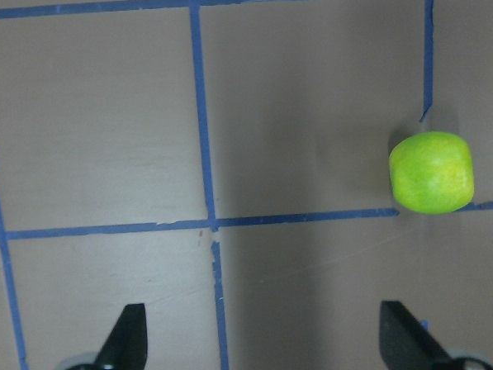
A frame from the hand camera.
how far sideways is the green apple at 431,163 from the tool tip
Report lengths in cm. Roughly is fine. right by 17
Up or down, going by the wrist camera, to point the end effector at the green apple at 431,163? up
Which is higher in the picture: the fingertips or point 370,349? the fingertips
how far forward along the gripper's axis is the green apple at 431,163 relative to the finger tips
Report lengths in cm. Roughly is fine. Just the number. 21
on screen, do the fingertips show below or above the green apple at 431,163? below
